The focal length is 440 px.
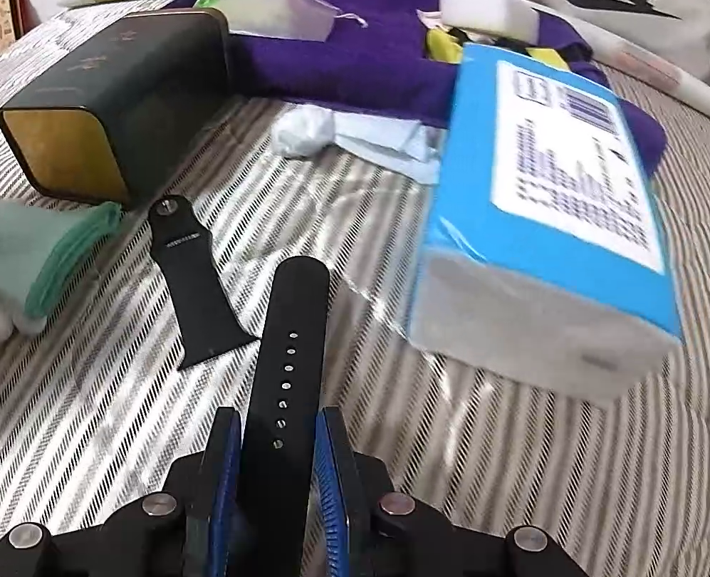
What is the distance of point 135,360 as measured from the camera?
0.15 m

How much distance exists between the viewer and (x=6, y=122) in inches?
6.16

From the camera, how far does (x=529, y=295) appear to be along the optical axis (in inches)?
4.61

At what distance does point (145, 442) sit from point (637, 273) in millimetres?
171

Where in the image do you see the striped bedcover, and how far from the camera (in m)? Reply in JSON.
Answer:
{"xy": [589, 500], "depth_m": 0.134}

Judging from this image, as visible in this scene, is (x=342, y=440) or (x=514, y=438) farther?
(x=514, y=438)

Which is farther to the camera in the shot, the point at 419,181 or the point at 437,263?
the point at 419,181

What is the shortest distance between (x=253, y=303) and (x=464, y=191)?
0.09m

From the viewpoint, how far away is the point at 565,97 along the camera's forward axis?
0.17 metres

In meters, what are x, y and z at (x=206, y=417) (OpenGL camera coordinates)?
(-0.051, -0.045, -0.142)

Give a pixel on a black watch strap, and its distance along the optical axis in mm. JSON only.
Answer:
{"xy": [284, 365], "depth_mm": 133}

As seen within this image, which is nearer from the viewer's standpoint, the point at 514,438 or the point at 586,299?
the point at 586,299

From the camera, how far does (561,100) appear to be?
16.9 cm

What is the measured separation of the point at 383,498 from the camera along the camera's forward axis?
0.08m

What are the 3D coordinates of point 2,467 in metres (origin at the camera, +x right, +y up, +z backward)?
(-0.132, -0.069, -0.117)

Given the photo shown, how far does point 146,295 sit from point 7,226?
0.08 metres

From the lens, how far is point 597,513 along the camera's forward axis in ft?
0.43

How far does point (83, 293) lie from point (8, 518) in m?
0.10

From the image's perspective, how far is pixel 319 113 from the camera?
0.716ft
